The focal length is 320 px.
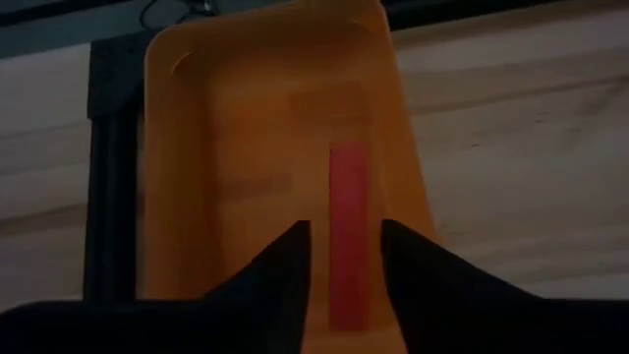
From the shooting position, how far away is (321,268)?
195 millimetres

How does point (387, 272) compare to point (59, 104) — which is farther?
point (59, 104)

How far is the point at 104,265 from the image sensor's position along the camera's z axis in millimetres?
209

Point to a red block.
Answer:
[348, 221]

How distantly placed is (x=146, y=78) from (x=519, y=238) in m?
0.238

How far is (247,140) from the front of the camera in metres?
0.223

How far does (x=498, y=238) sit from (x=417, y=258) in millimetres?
145

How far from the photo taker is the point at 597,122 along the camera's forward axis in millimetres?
200

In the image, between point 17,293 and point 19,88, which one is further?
point 19,88

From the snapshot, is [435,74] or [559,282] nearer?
[559,282]

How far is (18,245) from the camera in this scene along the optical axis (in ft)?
0.741

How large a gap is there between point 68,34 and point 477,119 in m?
0.333

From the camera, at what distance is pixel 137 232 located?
0.720ft

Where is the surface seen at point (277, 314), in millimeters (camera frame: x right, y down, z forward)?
(-7, 25, 60)

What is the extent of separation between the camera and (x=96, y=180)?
226 millimetres

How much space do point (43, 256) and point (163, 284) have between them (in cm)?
13.3

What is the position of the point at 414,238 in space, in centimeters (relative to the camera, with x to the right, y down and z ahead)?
(2.7, 1.6, 8.7)

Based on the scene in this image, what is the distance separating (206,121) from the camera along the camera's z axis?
8.89 inches
